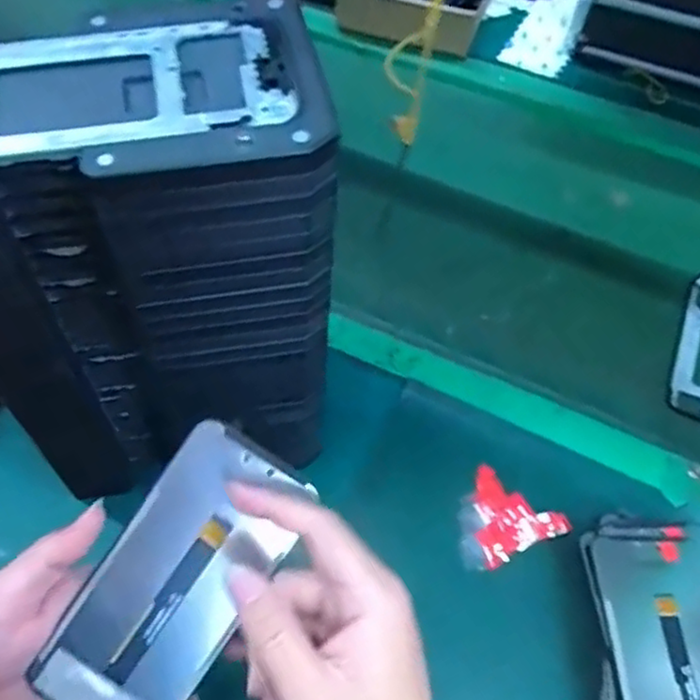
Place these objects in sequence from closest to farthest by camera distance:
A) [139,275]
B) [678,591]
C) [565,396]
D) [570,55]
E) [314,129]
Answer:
[314,129] < [139,275] < [678,591] < [565,396] < [570,55]

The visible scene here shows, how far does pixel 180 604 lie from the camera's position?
0.336 m

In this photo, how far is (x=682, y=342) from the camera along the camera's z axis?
62.9cm

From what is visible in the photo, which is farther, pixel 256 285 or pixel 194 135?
pixel 256 285

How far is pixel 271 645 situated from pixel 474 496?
0.899ft

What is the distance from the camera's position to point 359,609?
0.979 feet

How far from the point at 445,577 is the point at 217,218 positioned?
12.90 inches

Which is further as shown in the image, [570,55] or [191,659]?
[570,55]

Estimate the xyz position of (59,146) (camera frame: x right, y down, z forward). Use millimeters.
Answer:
(-117, -82, 275)

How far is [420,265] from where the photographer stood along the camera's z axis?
638mm

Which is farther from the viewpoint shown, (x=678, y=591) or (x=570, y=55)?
(x=570, y=55)

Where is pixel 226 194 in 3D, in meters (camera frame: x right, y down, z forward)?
(-0.050, -0.063, 0.282)

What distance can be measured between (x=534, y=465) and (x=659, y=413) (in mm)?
134

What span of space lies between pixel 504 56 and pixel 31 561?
0.778 m

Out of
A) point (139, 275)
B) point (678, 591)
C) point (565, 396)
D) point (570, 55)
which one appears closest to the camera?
point (139, 275)

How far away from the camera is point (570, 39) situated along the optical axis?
84.6 cm

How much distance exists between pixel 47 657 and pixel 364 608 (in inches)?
6.25

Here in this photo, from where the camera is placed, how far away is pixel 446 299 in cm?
63.8

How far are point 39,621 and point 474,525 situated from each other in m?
0.310

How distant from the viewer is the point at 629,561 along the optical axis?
46.2 centimetres

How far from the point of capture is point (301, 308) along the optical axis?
360 millimetres

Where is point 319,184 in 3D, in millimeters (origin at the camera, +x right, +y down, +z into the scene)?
(-13, -70, 296)

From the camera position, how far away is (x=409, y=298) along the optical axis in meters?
0.626
